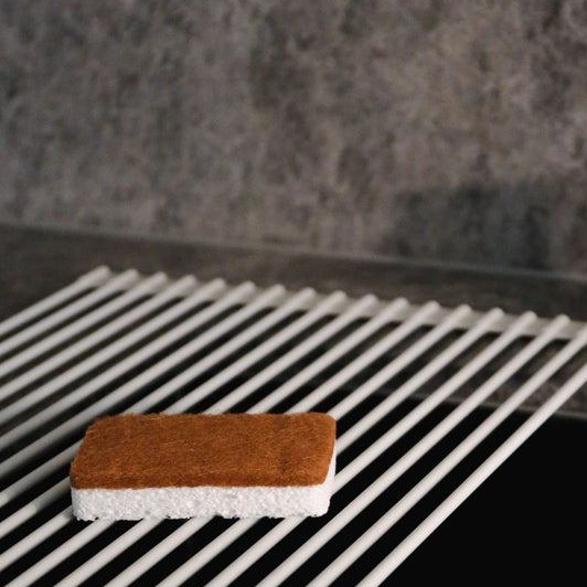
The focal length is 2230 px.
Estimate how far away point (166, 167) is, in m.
1.30
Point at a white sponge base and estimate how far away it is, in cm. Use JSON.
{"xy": [202, 502], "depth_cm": 93.1}
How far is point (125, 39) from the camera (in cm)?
128.4
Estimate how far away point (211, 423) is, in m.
0.97
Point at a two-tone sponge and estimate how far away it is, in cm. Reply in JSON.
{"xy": [204, 466], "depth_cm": 93.5}
